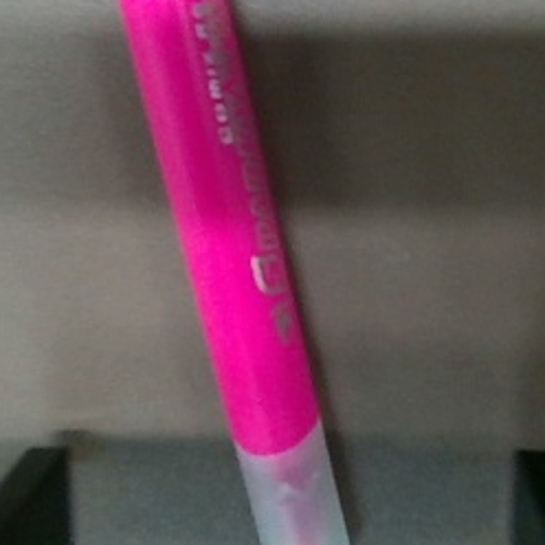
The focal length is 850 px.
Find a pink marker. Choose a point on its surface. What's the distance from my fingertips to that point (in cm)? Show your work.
Where the fingertips would meet: at (291, 478), depth ≈ 16.4 cm
Pink marker: at (212, 277), depth ≈ 13.1 cm
Forward = object depth - fingertip depth = 13.1 - 16.4 = -3.3 cm
Right of the fingertips ≈ -1.0 cm
Down from the fingertips ≈ -4.4 cm
Total distance = √(forward² + right² + down²) = √((-3.3)² + (-1.0)² + (-4.4)²) = 5.6 cm
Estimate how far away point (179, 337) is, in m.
0.145
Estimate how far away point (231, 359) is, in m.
0.136
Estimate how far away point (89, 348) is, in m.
0.146
